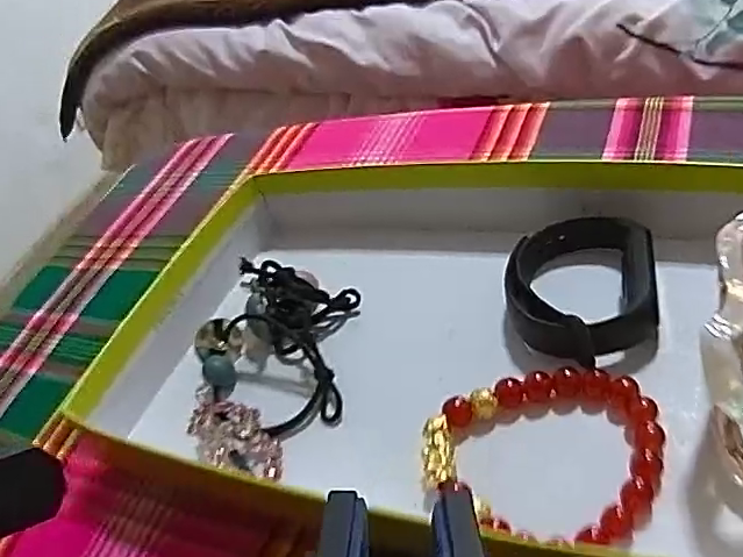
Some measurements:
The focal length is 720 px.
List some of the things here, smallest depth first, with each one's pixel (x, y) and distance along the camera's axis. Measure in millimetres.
- red bead bracelet: [568, 387]; 221 mm
- black fitness band: [550, 331]; 228 mm

